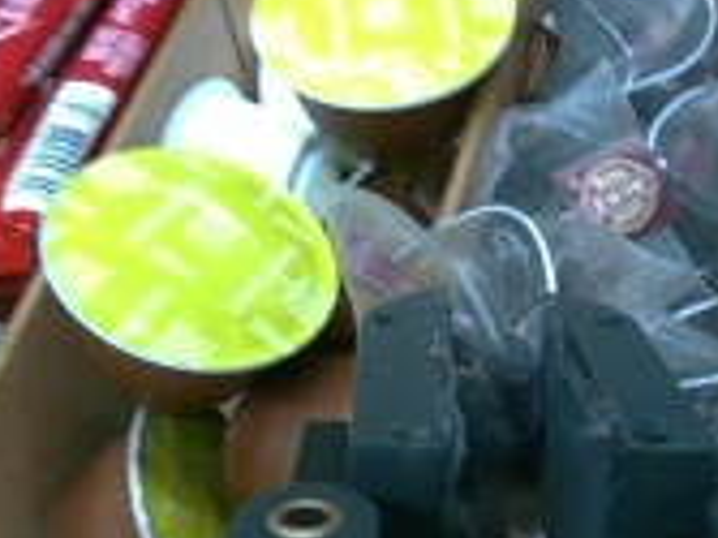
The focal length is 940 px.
Prompt: Can you measure the spot at pixel (x=586, y=454) to the spot at pixel (x=208, y=363)? Use metres.
Response: 0.088

Prompt: Estimate the camera's range to the spot at pixel (x=586, y=454). Use metres.
Response: 0.081

Prompt: Please compute the straight-line distance between the spot at pixel (x=694, y=221) and the spot at pixel (x=230, y=83). Use metres.
Response: 0.114

Prompt: Between the spot at pixel (x=208, y=363) and the spot at pixel (x=694, y=221), how much farther out is the latter? Use metres.
Response: 0.029

Prompt: Given the spot at pixel (x=260, y=393) and the spot at pixel (x=333, y=170), return the one closer to the camera.
Response: spot at pixel (x=260, y=393)

